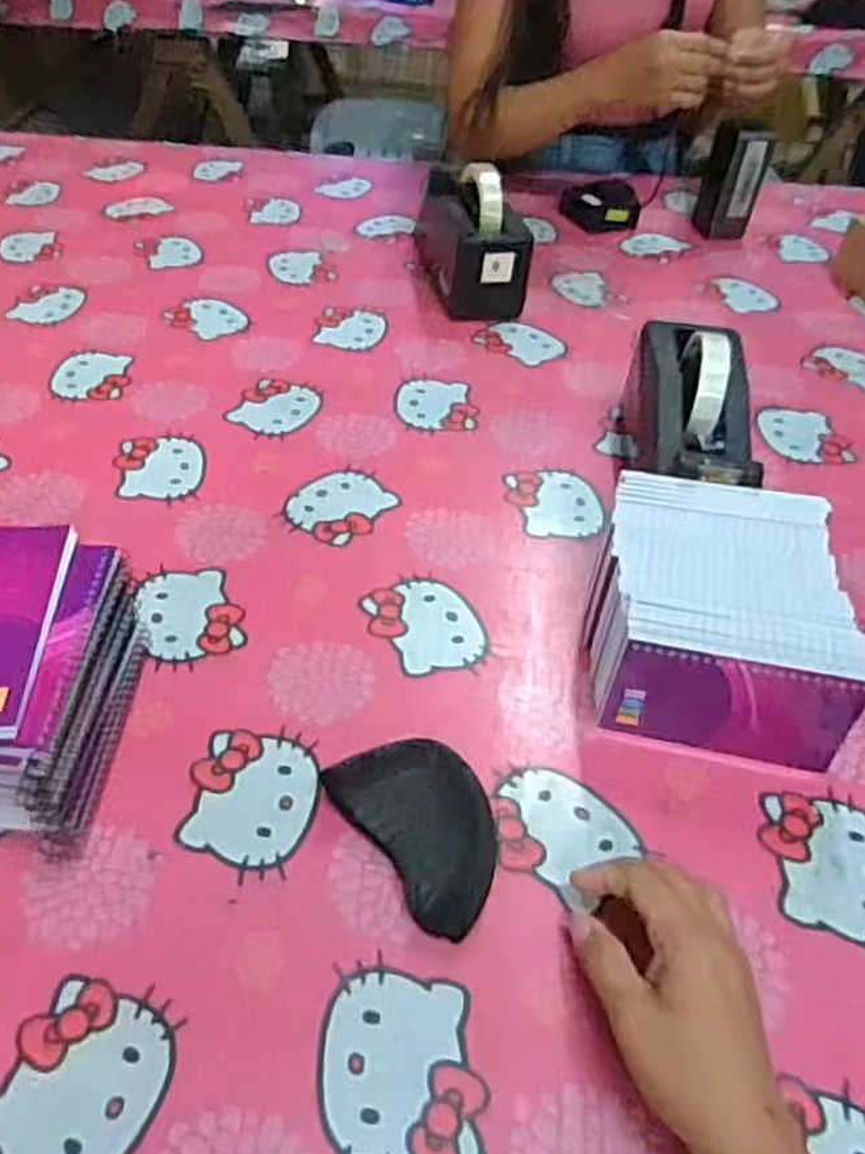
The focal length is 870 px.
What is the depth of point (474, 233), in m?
0.884
